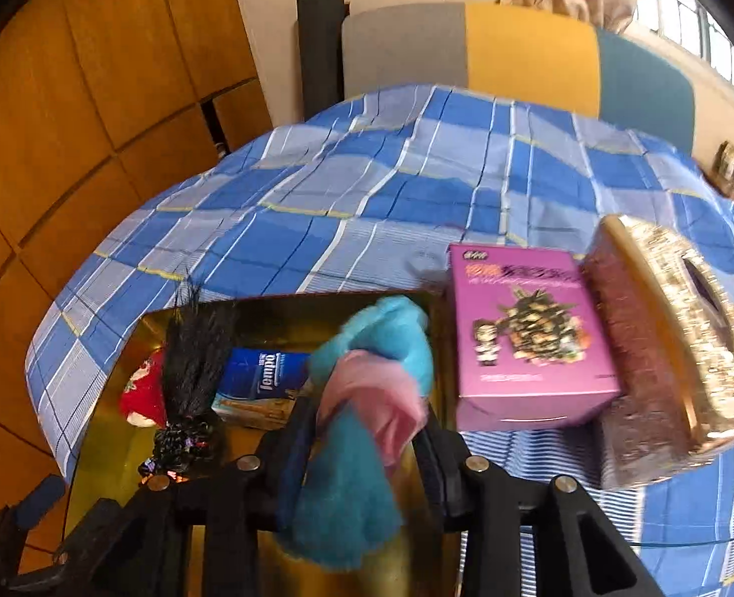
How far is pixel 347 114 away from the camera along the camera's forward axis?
24.96 inches

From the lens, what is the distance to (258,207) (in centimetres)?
41.7

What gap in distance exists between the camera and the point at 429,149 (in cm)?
46.5

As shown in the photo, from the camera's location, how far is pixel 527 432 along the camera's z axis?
17.3 cm

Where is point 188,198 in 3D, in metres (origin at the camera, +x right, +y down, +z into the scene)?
(-0.374, -0.219, 0.547)

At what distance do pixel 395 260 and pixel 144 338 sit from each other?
0.263 metres

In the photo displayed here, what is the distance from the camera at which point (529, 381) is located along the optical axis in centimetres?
13.9

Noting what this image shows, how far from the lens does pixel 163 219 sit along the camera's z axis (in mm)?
507

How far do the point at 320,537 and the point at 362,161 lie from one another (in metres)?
0.489

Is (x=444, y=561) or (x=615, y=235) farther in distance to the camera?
(x=615, y=235)

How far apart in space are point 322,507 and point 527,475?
0.147 meters

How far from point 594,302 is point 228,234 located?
41.3cm

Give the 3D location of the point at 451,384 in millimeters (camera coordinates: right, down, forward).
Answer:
(46, 47, 159)

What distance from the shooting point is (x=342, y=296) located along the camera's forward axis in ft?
0.696

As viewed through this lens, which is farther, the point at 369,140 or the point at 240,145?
the point at 240,145

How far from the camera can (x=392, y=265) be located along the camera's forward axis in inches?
11.70

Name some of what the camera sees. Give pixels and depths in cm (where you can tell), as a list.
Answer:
- purple box [528, 333]: 15.7 cm
- shiny gold tissue box [679, 342]

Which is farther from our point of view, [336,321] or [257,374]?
[336,321]
